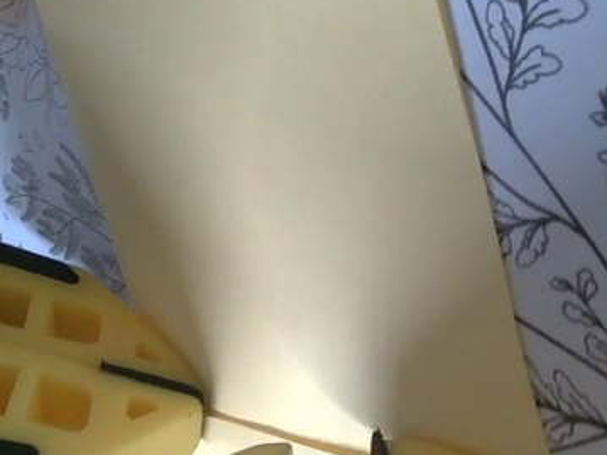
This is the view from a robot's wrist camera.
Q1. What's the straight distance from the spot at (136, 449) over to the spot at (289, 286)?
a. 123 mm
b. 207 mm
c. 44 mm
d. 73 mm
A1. c

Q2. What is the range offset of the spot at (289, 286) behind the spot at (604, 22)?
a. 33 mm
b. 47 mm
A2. b

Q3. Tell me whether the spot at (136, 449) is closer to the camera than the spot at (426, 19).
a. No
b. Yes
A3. a

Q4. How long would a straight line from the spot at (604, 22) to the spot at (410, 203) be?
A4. 31 mm

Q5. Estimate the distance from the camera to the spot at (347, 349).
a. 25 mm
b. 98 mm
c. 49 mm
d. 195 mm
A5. b

